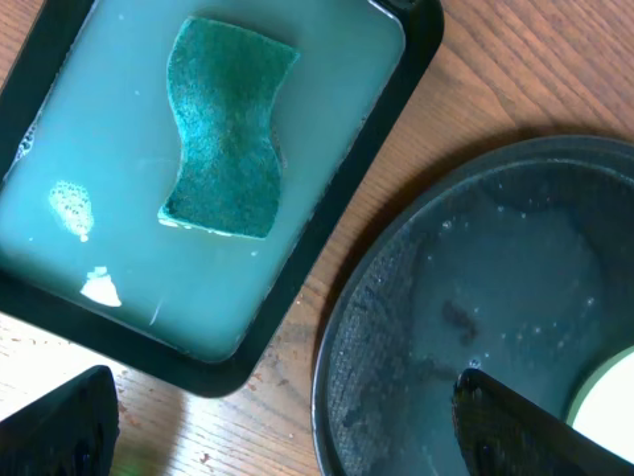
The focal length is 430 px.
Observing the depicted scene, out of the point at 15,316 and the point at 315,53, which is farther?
the point at 315,53

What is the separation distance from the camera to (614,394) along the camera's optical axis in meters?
0.371

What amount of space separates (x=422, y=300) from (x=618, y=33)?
23.8 centimetres

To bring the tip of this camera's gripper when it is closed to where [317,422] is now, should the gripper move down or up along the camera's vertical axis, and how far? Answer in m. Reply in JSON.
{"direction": "down", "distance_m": 0.100}

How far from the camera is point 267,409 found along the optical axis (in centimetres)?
30.9

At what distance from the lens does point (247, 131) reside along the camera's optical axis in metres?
0.247

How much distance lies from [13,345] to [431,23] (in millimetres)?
325

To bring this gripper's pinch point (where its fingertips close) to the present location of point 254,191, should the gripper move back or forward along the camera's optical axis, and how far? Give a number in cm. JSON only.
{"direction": "forward", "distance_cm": 15.7}

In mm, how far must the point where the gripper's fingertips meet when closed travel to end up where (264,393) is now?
228

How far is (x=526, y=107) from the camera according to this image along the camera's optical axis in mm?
316

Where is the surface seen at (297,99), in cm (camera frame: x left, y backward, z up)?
(1.2, -27.0, 8.7)

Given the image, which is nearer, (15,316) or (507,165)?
(15,316)

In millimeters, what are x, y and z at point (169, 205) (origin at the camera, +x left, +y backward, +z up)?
(85, -241, 19)

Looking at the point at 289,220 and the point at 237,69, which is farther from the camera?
the point at 289,220

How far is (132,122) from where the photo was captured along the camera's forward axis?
248mm

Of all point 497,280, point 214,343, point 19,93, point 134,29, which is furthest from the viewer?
point 497,280

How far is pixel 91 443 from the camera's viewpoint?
82 millimetres

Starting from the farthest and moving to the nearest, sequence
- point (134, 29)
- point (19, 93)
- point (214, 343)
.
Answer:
point (214, 343)
point (134, 29)
point (19, 93)

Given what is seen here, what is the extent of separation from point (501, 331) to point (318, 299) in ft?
0.486

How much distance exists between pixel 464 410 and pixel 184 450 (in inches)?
10.55

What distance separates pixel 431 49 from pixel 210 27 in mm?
128

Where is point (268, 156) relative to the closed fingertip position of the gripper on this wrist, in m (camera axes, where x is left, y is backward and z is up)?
(0.021, -0.160, 0.082)

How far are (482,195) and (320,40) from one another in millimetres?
155

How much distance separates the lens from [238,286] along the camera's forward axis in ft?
0.920

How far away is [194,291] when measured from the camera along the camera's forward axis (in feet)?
0.900

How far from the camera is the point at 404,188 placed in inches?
12.02

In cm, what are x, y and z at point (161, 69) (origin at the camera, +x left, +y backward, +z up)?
(9.2, -24.8, 10.0)
